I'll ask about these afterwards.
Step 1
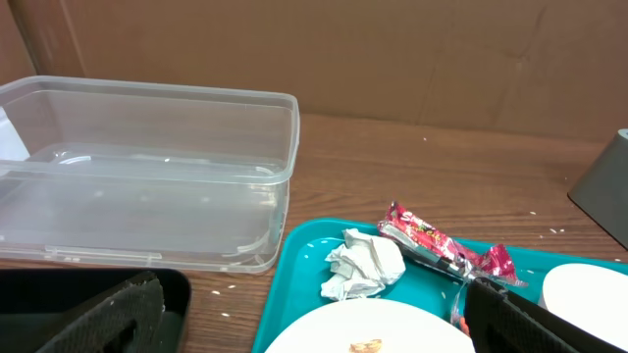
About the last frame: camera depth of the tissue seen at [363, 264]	272 millimetres
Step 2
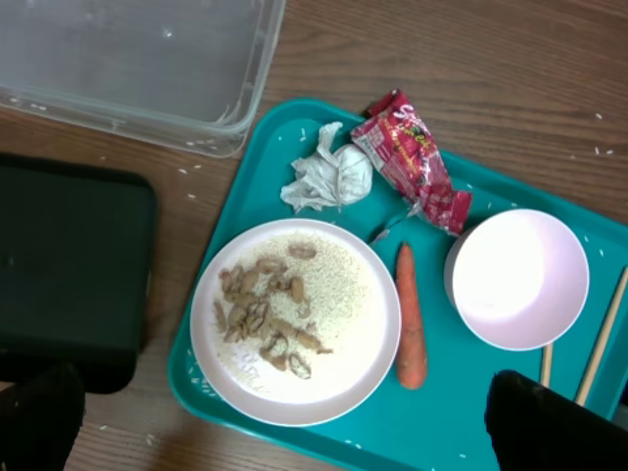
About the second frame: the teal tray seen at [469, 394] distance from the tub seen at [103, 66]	456 millimetres
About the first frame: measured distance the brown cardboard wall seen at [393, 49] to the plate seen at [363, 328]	465 millimetres
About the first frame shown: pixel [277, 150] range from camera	420 millimetres
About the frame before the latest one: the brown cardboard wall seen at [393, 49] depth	548 millimetres
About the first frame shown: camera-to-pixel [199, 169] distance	417 millimetres
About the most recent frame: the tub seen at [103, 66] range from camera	364 millimetres
